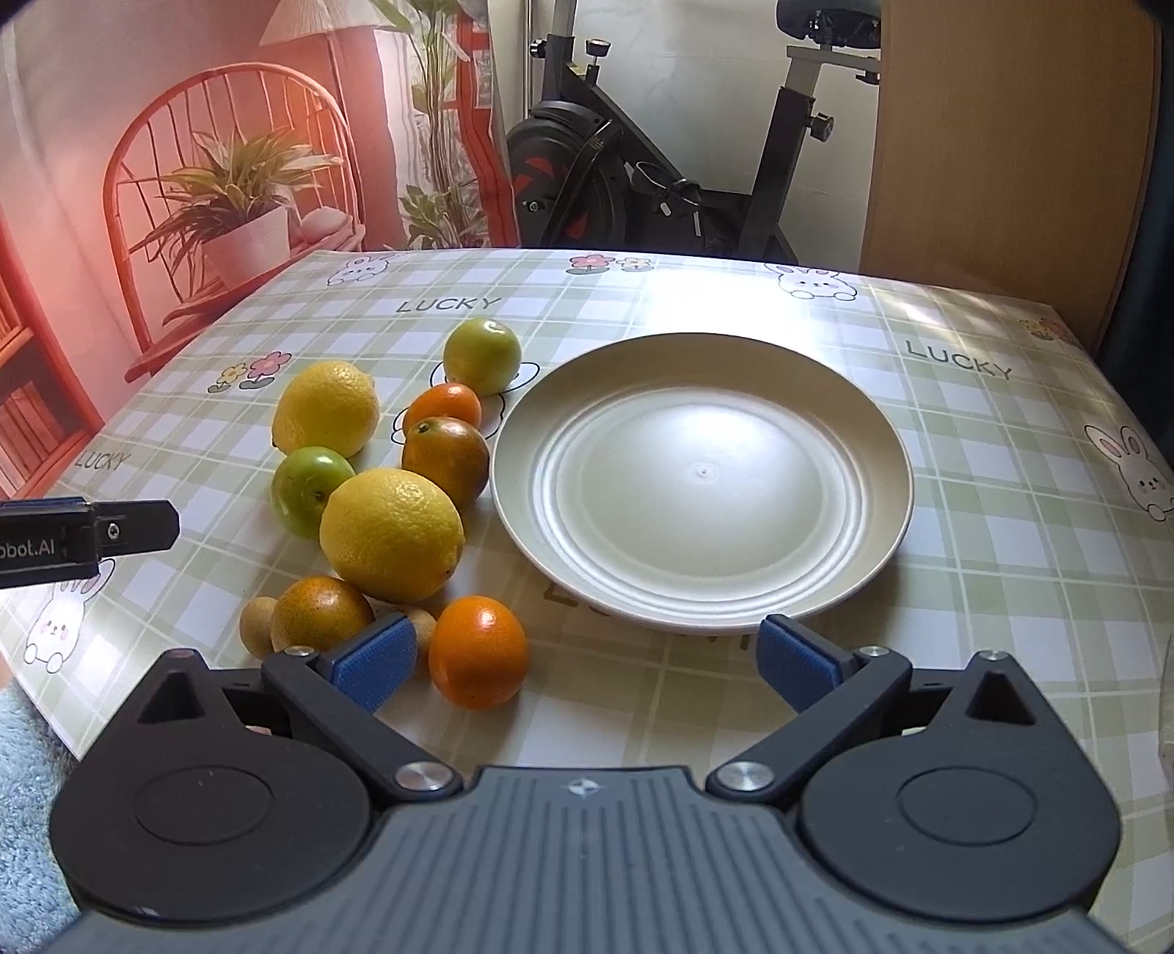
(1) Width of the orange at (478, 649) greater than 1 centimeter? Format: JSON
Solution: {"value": true}
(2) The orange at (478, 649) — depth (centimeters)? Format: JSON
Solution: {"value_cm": 17.2}
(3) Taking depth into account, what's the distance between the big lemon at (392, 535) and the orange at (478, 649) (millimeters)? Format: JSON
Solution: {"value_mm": 55}
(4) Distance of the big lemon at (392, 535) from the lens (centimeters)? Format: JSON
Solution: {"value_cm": 19.4}
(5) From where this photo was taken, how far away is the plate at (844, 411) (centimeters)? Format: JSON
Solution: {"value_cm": 26.3}
